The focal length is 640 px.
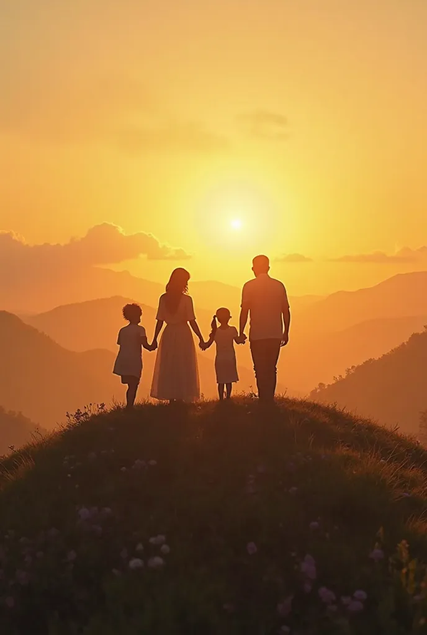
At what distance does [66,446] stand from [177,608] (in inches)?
237

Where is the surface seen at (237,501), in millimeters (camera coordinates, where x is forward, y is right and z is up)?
(7648, 287, -2208)

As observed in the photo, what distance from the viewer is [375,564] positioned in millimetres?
6367

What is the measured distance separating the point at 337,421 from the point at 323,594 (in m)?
8.80

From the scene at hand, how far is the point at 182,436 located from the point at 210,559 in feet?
13.2

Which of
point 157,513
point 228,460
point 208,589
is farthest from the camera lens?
point 228,460

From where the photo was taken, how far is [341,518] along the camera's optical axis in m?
7.53

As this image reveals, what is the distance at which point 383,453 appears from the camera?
41.9 ft

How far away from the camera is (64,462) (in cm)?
988

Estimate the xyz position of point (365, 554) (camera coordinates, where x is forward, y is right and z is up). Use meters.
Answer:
(6.55, 1.56, -2.44)

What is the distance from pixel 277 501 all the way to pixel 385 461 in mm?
3091

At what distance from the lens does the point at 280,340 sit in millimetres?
13961

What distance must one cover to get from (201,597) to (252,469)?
3204 millimetres

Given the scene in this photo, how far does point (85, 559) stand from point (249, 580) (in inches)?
68.4

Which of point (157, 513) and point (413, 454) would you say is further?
point (413, 454)

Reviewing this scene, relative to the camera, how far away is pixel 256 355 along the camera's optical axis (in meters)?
14.1

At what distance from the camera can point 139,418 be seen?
12.4 meters

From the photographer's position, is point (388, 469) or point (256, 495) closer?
point (256, 495)

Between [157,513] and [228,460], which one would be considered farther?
[228,460]

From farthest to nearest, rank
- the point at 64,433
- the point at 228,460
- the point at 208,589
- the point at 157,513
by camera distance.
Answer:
the point at 64,433, the point at 228,460, the point at 157,513, the point at 208,589

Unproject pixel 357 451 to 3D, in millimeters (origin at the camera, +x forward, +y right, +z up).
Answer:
(10945, 2477, -2307)

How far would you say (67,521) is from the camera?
751 cm

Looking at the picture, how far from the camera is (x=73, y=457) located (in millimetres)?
10148
